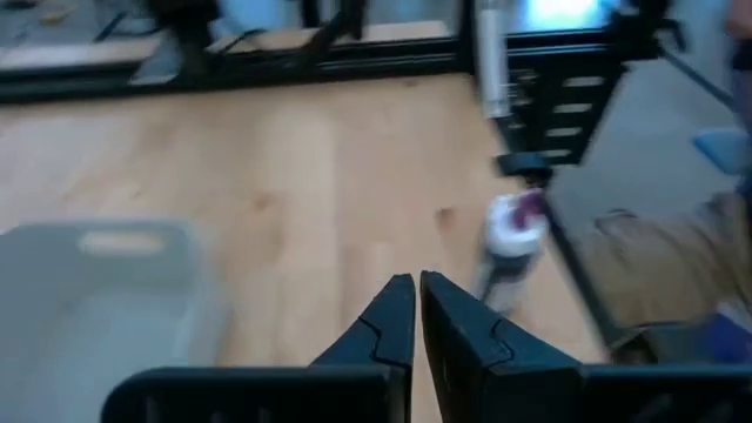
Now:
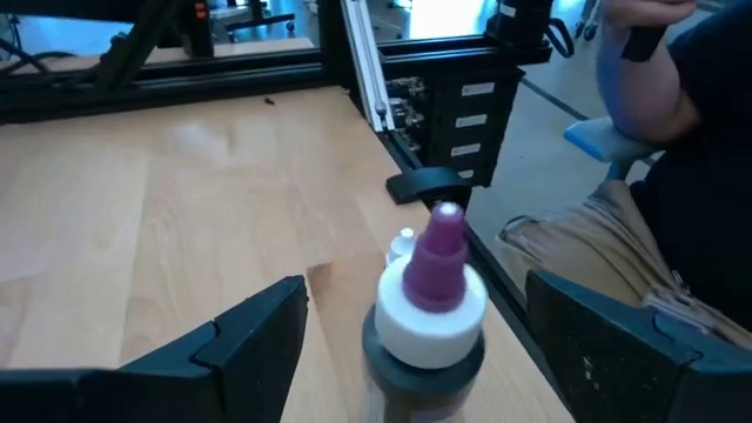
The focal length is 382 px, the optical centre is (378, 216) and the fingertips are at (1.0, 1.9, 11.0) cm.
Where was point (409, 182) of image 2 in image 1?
[511, 161]
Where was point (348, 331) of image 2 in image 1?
[461, 246]
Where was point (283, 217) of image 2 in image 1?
[420, 175]
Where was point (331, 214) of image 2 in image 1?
[452, 176]
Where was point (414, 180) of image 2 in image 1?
[515, 160]
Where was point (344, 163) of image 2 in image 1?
[462, 140]
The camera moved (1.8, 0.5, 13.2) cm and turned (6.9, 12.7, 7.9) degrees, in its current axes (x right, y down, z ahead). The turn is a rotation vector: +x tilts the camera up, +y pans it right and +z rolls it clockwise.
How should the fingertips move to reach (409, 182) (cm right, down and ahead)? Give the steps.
Match in image 1: (511, 161)
Lens distortion: small
Corrected for the turn = (511, 161) rotated by (-6.9, -12.7, -7.9) degrees = (416, 198)
Parallax in y = 198 - 182 = 16 px
Pixels from centre = 198 - 216 = -18 px
Depth = (focal length * move down - pixels from centre * move ahead) / parallax = (382 * 0.5 - (-18) * 13.2) / 16 = (191 - (-237.6)) / 16 = 428.6 / 16 = 26.8 cm
Right of the camera = (x - centre x) * depth / focal length = (409 - 378) * 26.8 / 382 = 2.2 cm
Down from the camera = (y - centre y) * depth / focal length = (182 - 216) * 26.8 / 382 = -2.4 cm
Offset = (right, down, depth) - fingertips = (2.2, -2.4, 26.8) - (1.0, 1.9, 11.0) = (1.2, -4.3, 15.8) cm
Is that point where the fingertips would close? no
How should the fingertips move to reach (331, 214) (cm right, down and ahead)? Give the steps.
Match in image 1: (452, 176)
Lens distortion: small
Corrected for the turn = (452, 176) rotated by (-6.9, -12.7, -7.9) degrees = (364, 219)
Parallax in x = 364 - 331 = 33 px
Pixels from centre = 364 - 378 = -14 px
Depth = (focal length * move right - pixels from centre * move ahead) / parallax = (382 * 1.8 - (-14) * 13.2) / 33 = (687.6 - (-184.8)) / 33 = 872.4 / 33 = 26.4 cm
Right of the camera = (x - centre x) * depth / focal length = (331 - 378) * 26.4 / 382 = -3.2 cm
Down from the camera = (y - centre y) * depth / focal length = (214 - 216) * 26.4 / 382 = -0.1 cm
Offset = (right, down, depth) - fingertips = (-3.2, -0.1, 26.4) - (1.0, 1.9, 11.0) = (-4.2, -2.0, 15.4) cm
Is that point where the fingertips would close? no
